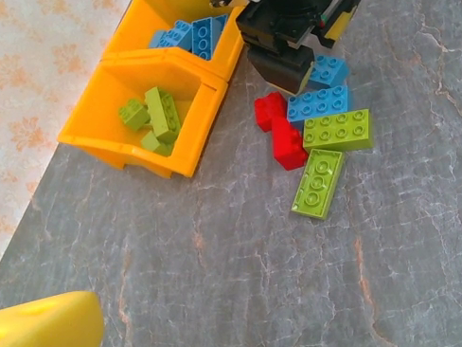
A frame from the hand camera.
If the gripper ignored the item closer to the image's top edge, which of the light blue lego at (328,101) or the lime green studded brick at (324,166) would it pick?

the lime green studded brick

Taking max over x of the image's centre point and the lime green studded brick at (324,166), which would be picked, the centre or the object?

the object

